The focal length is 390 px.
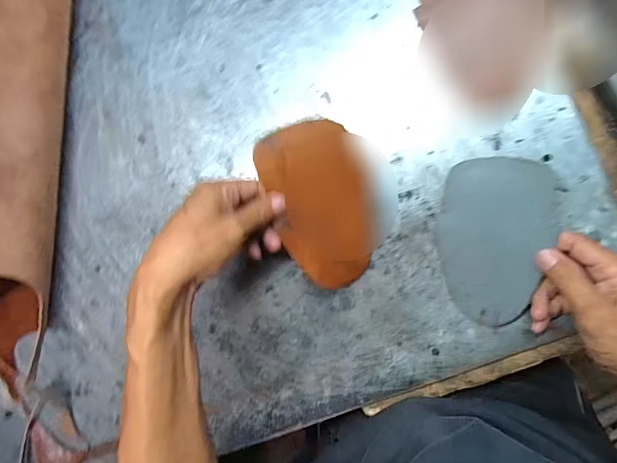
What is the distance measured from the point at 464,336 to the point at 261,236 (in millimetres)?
223

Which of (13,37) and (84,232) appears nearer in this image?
(13,37)

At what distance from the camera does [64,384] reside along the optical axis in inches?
18.43

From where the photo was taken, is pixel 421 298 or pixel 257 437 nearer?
pixel 421 298

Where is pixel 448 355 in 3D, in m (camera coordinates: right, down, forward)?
(0.141, 0.124, 0.382)

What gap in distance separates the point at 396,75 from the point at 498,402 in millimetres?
329

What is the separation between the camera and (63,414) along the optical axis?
477 mm

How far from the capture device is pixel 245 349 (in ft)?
1.40

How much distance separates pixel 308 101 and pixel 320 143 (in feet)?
0.20

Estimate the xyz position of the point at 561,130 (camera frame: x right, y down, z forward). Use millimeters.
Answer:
(231, -92, 343)

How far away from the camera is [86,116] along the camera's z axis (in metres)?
0.43

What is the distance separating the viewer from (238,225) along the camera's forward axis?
31.0 cm

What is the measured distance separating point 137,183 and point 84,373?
235 mm

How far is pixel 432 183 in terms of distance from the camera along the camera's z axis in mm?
374

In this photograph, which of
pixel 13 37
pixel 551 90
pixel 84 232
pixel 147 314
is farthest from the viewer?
pixel 84 232

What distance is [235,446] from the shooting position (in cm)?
43.5

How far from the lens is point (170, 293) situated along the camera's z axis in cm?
28.1

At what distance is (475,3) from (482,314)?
0.29 metres

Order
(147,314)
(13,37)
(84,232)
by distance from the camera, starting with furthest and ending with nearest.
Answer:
1. (84,232)
2. (13,37)
3. (147,314)

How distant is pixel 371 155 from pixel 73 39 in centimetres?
33.4

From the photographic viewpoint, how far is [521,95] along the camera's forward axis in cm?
34.6

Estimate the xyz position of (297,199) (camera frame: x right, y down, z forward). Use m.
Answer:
(-0.009, -0.029, 0.358)

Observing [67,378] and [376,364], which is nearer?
[376,364]
